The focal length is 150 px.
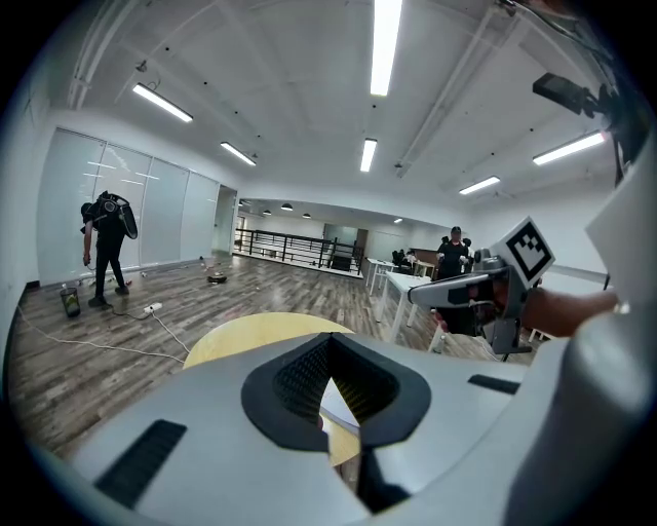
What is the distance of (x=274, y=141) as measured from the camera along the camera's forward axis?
3.646 metres

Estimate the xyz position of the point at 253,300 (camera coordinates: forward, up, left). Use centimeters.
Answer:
(216.2, -61.1, 114.9)

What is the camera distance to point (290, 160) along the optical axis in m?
4.539

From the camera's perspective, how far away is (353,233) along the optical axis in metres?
5.760

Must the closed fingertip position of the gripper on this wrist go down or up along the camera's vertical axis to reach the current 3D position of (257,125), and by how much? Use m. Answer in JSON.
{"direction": "up", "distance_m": 3.436}

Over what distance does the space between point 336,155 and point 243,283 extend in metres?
4.203

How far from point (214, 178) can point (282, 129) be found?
7.892ft

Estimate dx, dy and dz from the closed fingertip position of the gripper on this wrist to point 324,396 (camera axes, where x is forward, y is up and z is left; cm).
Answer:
(17.5, -25.5, 1.8)

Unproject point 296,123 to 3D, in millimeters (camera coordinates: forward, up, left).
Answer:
(2881, 3173, 771)

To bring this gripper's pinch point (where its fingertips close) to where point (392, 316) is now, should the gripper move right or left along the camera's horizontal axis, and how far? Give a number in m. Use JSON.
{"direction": "right", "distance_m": 1.035}

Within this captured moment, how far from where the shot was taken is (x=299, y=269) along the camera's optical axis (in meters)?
4.648

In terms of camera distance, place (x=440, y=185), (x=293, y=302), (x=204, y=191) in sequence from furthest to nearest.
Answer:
(x=440, y=185) → (x=204, y=191) → (x=293, y=302)

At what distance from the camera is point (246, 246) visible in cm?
542.4

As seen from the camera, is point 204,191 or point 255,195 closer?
point 204,191

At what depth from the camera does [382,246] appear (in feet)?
19.069

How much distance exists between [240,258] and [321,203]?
3180 mm

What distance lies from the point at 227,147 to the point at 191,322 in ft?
11.557

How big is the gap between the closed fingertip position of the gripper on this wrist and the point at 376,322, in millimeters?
2306

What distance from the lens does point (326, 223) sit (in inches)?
229.49

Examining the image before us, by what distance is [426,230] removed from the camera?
5560mm

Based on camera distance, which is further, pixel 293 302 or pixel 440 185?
pixel 440 185

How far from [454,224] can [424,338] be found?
4.437 m

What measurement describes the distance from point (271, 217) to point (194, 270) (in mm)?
3790

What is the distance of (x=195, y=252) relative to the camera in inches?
139.83

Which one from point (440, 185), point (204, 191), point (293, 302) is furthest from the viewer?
point (440, 185)

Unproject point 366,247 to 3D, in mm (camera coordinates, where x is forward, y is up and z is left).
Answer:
(5874, 502, -1453)
